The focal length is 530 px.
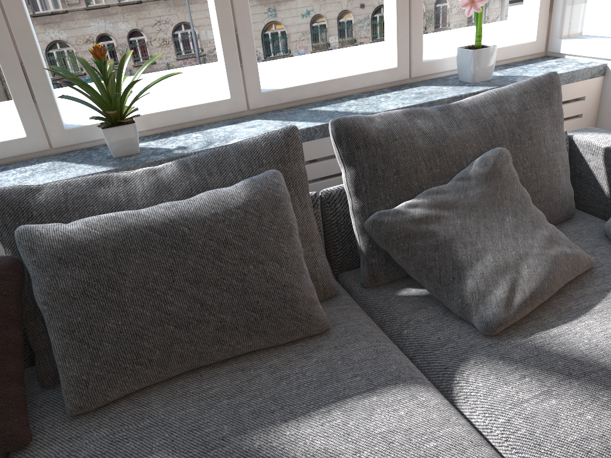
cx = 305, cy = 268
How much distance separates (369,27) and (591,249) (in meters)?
50.0

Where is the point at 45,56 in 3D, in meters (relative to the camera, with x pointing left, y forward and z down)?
(24.12, 48.98, -19.66)

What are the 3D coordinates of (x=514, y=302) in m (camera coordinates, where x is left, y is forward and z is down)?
(-0.52, 1.30, 0.08)

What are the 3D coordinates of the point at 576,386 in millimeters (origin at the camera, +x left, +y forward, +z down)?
(-579, 1129, 252)

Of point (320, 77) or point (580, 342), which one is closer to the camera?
point (580, 342)

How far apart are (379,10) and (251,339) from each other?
50.4m

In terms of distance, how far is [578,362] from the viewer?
3.88 ft

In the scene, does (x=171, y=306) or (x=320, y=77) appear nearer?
(x=171, y=306)

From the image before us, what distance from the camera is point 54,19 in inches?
1889

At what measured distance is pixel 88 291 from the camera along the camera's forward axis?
46.1 inches

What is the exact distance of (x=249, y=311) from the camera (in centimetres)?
127

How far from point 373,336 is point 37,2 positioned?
57079mm

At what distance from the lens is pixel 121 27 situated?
49.1 meters

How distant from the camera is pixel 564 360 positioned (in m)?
1.19

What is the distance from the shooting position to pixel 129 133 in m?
1.63

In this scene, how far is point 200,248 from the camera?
1.25 m

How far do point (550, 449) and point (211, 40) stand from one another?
54.6m

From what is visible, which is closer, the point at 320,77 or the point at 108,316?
the point at 108,316

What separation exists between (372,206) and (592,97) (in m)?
1.25

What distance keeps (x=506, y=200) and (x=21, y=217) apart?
4.15 ft

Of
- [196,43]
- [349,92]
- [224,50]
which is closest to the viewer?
[224,50]

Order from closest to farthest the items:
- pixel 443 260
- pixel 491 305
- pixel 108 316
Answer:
pixel 108 316 → pixel 491 305 → pixel 443 260

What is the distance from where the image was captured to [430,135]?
60.9 inches
